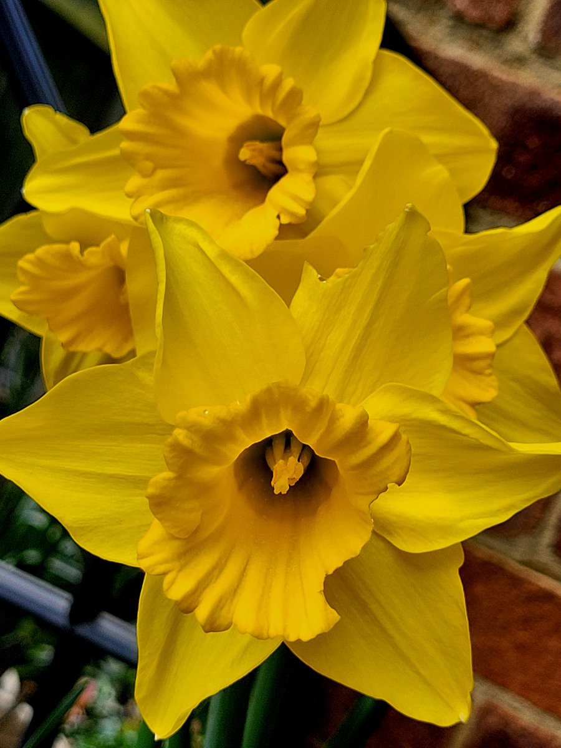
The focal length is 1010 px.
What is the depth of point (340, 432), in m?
0.161
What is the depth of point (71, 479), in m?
0.170
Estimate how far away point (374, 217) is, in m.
0.178
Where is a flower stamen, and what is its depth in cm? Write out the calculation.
Position in the image: (287, 460)
Endpoints: (283, 493), (290, 434)
Span in the image = sqrt((290 - 283)^2 + (493 - 434)^2) = 59 px
Actual span: about 1.1 cm
Depth = focal length * actual span / span in the image = 1010 * 1.1 / 59 = 18.8 cm
